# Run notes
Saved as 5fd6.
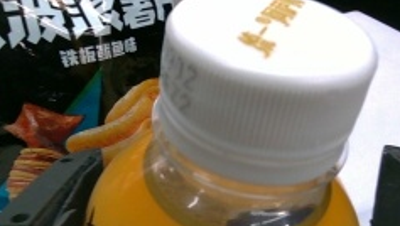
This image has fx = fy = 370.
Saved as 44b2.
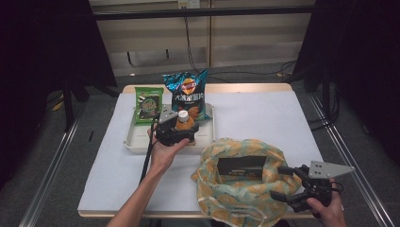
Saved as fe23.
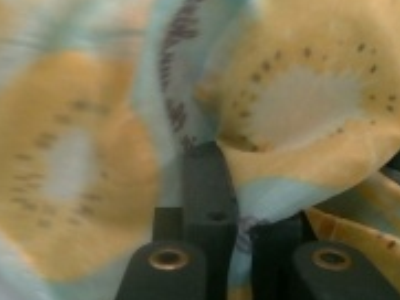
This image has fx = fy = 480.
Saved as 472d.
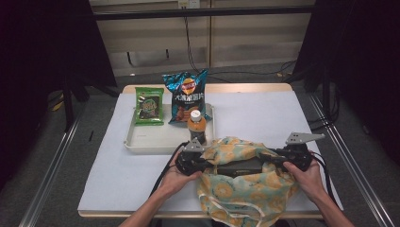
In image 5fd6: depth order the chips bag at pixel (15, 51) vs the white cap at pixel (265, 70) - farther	chips bag
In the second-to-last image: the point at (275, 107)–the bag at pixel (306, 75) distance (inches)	0.3
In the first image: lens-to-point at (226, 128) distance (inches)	2.1
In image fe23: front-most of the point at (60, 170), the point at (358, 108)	point at (358, 108)
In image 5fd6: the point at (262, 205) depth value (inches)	2.3
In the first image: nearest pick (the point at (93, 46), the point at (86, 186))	point at (86, 186)
